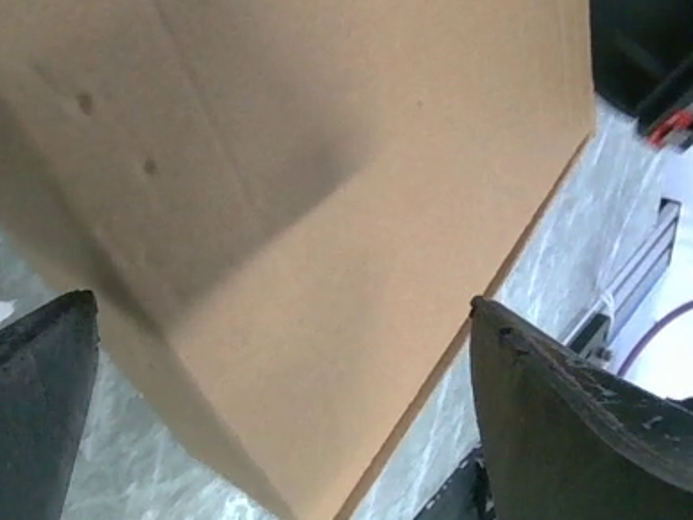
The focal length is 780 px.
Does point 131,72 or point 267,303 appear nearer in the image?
point 131,72

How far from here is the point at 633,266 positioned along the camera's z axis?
0.676 metres

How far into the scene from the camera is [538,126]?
0.252m

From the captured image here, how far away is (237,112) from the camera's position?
5.46 inches

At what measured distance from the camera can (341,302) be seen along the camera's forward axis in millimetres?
186

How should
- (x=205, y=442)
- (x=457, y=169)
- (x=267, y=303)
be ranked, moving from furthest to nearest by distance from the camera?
1. (x=457, y=169)
2. (x=205, y=442)
3. (x=267, y=303)

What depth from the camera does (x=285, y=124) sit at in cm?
15.1

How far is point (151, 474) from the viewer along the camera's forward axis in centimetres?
24.6

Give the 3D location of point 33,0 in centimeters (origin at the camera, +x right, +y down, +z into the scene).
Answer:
(-4.3, -3.5, 10.2)

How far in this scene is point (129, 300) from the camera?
0.457ft

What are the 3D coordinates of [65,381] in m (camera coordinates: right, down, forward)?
(-0.047, 0.020, 0.127)

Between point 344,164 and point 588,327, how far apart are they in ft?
1.624

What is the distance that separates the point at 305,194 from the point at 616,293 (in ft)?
1.803

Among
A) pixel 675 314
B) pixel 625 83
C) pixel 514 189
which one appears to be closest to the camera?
pixel 514 189

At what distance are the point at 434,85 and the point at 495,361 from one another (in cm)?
8.9

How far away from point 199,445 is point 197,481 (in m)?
0.083

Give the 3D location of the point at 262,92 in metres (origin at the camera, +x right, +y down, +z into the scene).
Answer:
(-0.016, -0.031, 0.142)

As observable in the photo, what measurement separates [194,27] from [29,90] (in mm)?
31

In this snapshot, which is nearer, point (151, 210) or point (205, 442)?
point (151, 210)

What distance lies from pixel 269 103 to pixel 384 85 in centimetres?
3.8

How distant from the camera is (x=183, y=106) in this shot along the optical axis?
128mm

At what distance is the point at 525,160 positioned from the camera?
253 mm

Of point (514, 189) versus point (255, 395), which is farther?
point (514, 189)
